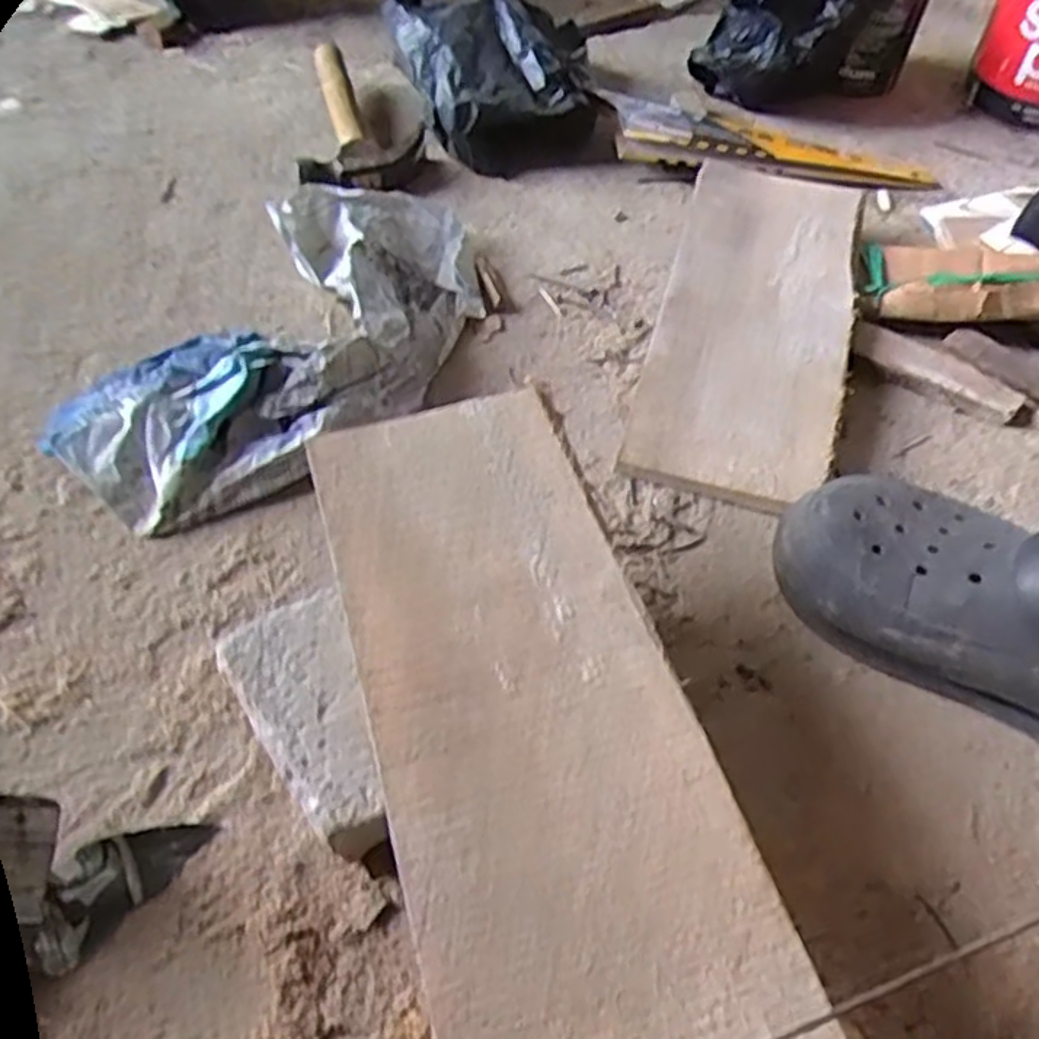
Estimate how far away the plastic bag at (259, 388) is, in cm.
64.9
